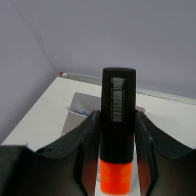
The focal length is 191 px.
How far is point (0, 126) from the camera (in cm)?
61.6
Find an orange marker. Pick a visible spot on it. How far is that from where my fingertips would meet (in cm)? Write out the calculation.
Where the fingertips would meet: at (117, 114), depth ≈ 14.9 cm
Orange marker: at (116, 178), depth ≈ 13.8 cm
Forward = object depth − fingertip depth = 13.8 − 14.9 = -1.1 cm
Right of the fingertips ≈ 0.0 cm
Down from the fingertips ≈ 4.5 cm
Distance = √(forward² + right² + down²) = √((-1.1)² + 0.0² + 4.5²) = 4.6 cm
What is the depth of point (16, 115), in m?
0.66
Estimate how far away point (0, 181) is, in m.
0.03
